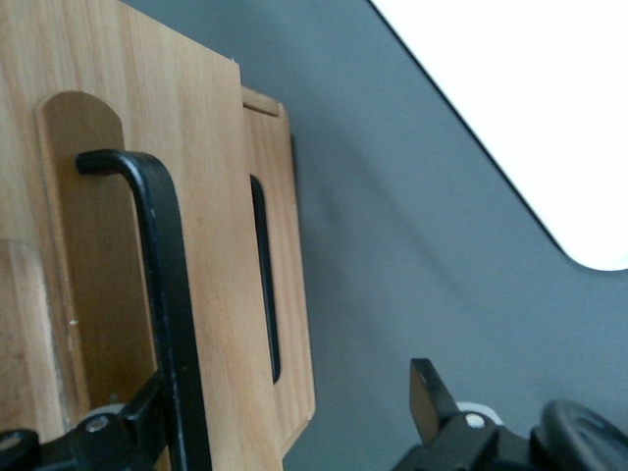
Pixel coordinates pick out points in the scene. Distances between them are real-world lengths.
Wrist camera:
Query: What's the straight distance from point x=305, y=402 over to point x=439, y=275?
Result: 190 millimetres
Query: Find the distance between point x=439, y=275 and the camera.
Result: 359 millimetres
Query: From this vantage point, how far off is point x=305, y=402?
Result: 393 millimetres
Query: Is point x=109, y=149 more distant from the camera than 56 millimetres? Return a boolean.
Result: true
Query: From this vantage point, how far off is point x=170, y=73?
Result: 180 millimetres
